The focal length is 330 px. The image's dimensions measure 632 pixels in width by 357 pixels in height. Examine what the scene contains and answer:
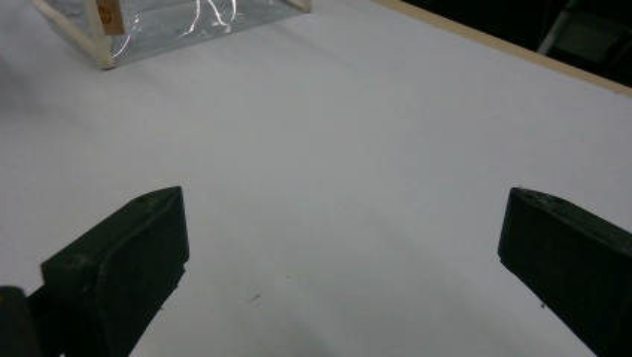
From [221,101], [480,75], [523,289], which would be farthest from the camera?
[480,75]

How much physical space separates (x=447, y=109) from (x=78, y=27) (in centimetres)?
36.8

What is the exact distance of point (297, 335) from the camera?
0.146 m

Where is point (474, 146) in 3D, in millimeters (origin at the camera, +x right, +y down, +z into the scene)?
(122, -24, 247)

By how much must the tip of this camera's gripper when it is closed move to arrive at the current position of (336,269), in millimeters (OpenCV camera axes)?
(2, 42, 57)

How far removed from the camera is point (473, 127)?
0.867ft

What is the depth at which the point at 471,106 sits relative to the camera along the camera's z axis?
11.22 inches

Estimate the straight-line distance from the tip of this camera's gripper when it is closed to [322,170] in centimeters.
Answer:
10.7

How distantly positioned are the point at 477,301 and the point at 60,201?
0.775ft

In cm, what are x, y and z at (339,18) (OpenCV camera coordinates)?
(2.9, -19.8, 39.9)

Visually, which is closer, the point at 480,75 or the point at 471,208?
the point at 471,208

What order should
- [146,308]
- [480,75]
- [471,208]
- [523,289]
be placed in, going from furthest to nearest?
[480,75]
[471,208]
[523,289]
[146,308]

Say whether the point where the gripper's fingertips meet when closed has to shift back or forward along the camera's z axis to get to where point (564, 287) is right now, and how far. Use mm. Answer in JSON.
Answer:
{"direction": "back", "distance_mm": 42}

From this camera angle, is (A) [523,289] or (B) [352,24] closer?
(A) [523,289]

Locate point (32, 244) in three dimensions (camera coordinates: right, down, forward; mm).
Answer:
(-147, 35, 167)

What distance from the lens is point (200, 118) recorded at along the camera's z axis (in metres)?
0.247

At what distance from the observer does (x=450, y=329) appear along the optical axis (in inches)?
6.02

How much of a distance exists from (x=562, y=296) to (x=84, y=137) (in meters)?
0.270

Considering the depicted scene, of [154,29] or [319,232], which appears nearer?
[319,232]

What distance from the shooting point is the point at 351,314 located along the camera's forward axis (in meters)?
0.154

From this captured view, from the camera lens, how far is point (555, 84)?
1.057ft

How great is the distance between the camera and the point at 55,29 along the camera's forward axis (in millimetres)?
324

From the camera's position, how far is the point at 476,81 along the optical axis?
31.7 centimetres

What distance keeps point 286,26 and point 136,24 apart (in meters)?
0.163

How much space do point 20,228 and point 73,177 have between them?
39mm

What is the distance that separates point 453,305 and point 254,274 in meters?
0.101

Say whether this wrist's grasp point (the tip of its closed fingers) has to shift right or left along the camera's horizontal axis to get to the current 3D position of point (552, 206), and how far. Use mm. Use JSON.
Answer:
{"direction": "right", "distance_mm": 47}
